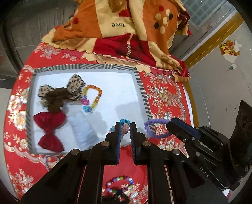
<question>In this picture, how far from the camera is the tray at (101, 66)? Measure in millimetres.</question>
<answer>268mm</answer>
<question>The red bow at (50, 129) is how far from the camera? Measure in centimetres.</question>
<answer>17cm</answer>
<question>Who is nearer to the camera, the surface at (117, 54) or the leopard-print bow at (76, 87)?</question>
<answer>the leopard-print bow at (76, 87)</answer>
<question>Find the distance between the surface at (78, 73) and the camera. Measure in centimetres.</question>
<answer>26cm</answer>
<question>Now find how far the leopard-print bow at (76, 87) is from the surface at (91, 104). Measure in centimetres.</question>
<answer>6cm</answer>
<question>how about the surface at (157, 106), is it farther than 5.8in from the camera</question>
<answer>yes</answer>
